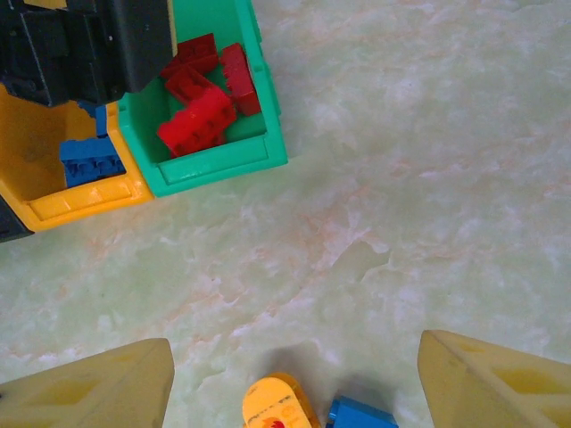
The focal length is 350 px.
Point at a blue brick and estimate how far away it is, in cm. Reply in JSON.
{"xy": [361, 415], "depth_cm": 22.1}
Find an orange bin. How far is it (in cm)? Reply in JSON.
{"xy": [81, 201], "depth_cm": 30.1}
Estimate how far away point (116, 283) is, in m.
0.31
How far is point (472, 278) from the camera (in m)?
0.26
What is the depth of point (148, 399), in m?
0.08
